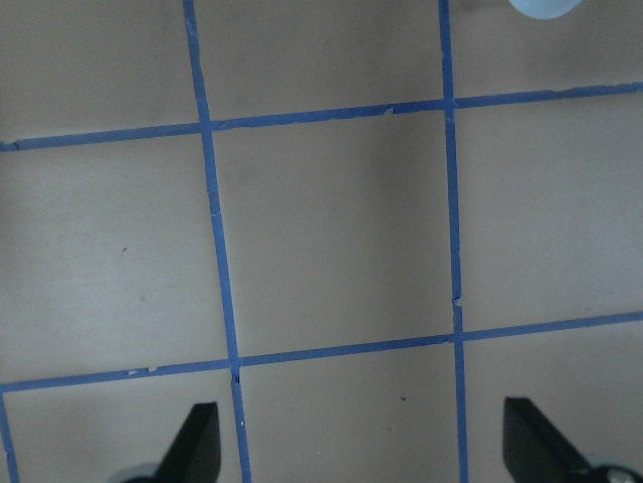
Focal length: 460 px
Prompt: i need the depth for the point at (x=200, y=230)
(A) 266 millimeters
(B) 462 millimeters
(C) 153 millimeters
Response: (B)

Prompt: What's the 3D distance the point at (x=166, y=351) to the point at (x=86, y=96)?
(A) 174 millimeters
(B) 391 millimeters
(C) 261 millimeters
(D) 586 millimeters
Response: (C)

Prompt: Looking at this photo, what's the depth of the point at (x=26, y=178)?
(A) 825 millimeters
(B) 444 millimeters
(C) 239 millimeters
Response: (B)

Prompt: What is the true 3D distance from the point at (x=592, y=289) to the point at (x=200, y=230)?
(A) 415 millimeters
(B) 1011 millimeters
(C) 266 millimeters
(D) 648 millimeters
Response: (A)

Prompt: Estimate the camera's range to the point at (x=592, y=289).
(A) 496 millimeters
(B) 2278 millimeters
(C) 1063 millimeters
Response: (A)

